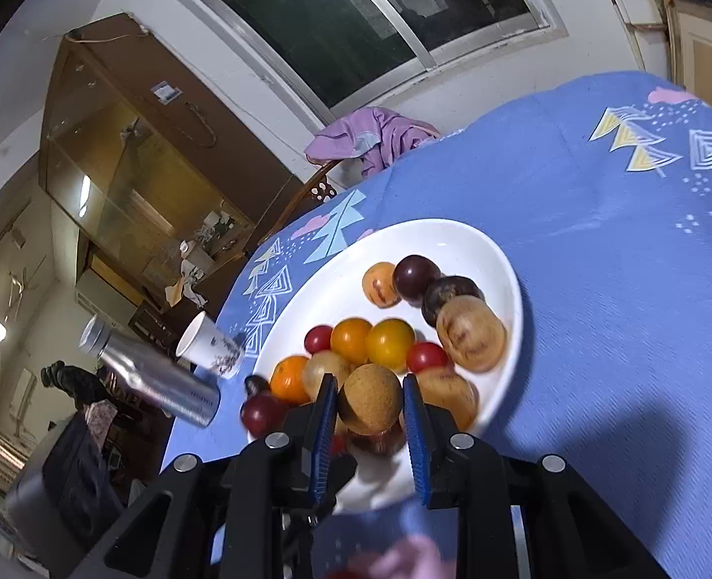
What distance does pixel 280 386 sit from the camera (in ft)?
0.779

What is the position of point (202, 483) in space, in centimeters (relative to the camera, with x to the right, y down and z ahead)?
(-4.0, 4.9, 6.0)

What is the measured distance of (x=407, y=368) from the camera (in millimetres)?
203

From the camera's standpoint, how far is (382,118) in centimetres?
87.5

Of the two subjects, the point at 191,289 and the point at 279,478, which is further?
the point at 191,289

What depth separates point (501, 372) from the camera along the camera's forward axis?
13.8 centimetres

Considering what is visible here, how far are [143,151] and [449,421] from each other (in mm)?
1496

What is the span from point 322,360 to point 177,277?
6.073 ft

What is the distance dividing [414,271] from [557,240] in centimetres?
11.8

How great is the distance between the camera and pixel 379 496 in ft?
0.442

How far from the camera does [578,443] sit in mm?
116

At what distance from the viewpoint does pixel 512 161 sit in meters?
0.290

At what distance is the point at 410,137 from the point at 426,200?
535mm

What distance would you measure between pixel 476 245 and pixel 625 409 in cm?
15.5

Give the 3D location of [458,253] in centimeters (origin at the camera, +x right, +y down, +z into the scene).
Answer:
(8.2, -3.0, 23.6)

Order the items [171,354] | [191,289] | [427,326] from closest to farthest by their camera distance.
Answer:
[427,326], [191,289], [171,354]

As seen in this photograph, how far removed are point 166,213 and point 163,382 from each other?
139.9cm

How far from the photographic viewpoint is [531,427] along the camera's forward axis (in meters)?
0.140

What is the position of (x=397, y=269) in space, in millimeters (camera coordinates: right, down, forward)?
(32, -16, 236)

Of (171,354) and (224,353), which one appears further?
(171,354)

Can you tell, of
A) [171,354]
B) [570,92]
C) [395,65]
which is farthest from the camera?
[171,354]

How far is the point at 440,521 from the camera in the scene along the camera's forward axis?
136 millimetres

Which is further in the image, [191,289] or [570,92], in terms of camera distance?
[191,289]
